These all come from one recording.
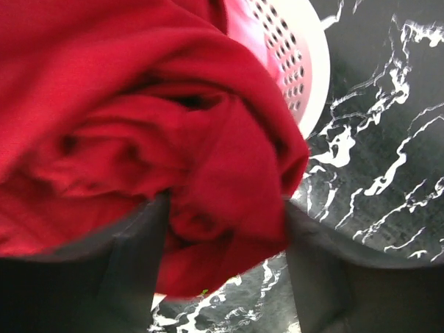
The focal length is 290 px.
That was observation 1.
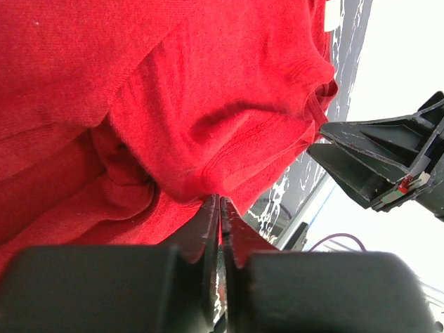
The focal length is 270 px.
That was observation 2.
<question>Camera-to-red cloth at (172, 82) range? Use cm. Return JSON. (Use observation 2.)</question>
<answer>{"estimate_cm": 11.2}</answer>
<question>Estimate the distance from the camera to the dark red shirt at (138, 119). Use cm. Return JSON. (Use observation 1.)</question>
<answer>{"estimate_cm": 11.6}</answer>
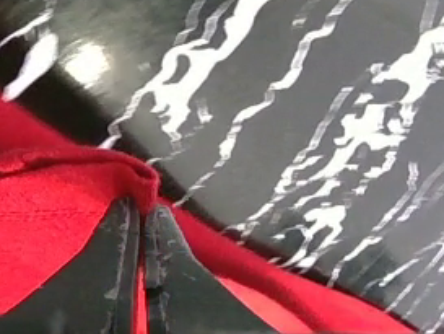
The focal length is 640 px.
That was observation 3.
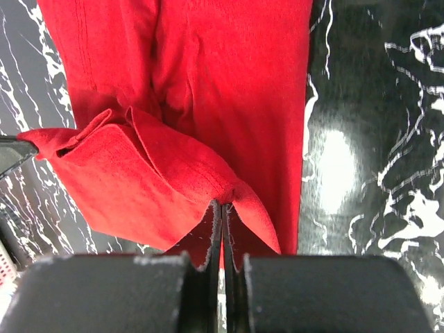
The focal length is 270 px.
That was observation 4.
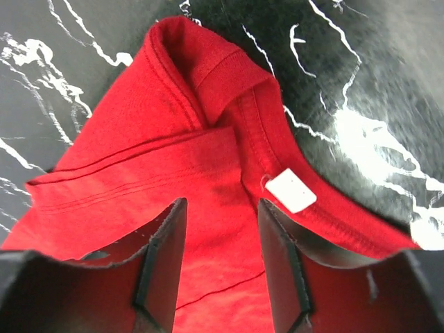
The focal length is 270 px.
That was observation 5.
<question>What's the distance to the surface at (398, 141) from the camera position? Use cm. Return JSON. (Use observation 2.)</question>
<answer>{"estimate_cm": 23.7}</answer>
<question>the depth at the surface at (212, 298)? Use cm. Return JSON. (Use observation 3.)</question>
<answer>{"estimate_cm": 9.0}</answer>
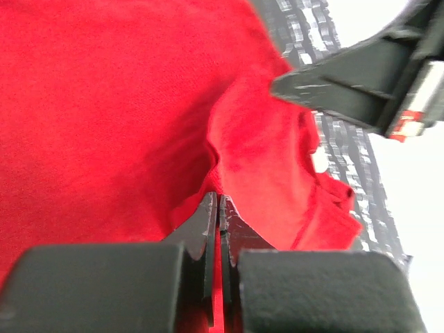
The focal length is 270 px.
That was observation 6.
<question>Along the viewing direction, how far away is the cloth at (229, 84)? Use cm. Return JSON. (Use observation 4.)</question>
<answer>{"estimate_cm": 20.3}</answer>
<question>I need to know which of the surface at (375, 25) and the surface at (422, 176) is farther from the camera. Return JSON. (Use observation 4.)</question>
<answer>{"estimate": "surface at (422, 176)"}</answer>
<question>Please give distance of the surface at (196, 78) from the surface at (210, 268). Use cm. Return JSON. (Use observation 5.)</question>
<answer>{"estimate_cm": 14.7}</answer>
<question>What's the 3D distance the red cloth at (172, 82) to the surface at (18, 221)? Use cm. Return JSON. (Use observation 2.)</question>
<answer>{"estimate_cm": 7.6}</answer>
